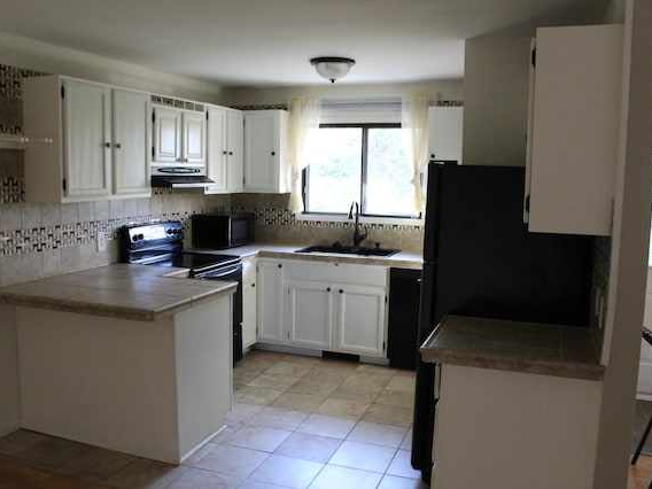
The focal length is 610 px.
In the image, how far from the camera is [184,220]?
5.18 metres

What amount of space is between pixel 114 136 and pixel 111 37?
2.03 feet

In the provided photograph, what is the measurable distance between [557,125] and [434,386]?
142 cm

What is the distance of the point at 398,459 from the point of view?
11.0ft

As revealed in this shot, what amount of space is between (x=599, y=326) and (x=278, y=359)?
3.09 meters

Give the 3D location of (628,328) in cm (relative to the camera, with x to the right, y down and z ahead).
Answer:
(106, 30, 216)

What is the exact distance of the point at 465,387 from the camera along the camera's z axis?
2410 mm

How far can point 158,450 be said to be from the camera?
10.7 feet

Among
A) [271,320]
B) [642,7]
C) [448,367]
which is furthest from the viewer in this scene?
[271,320]

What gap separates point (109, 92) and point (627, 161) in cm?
296

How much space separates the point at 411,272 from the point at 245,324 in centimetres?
142

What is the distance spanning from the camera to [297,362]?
16.4 ft

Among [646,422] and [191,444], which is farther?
[646,422]

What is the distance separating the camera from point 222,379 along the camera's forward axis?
362 centimetres

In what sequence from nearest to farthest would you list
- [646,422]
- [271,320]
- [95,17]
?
[95,17], [646,422], [271,320]

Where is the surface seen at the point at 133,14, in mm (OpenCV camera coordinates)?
(-944, -1130, 2952)

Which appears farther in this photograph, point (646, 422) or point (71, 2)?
point (646, 422)

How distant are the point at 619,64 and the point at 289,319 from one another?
3487 mm

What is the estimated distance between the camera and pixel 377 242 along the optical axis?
17.5 ft

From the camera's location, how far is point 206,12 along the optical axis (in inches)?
115

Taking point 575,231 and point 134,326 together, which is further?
point 134,326

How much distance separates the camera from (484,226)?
2.95 meters

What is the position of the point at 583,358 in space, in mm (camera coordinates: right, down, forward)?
(972, 431, 2316)
